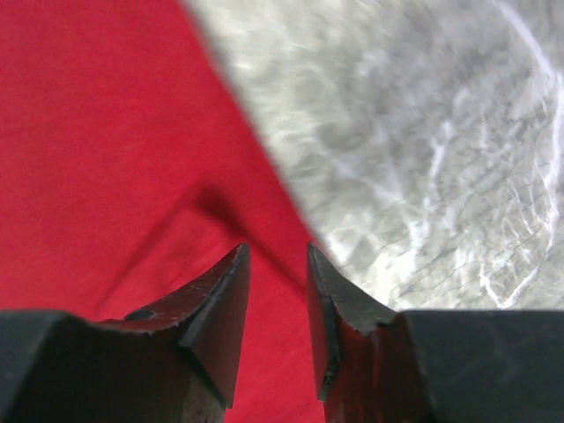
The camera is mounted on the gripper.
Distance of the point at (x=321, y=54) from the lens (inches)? It's roughly 5.8 in from the lens.
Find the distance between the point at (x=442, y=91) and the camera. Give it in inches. 6.0 in or so.
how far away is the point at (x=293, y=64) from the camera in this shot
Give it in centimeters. Around 14.9 cm.
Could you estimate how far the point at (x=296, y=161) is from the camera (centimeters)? 16.6 cm.
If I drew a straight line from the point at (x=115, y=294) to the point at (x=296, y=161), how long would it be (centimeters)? Somewhere around 12.7 cm.
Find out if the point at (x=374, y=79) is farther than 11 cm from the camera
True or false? true
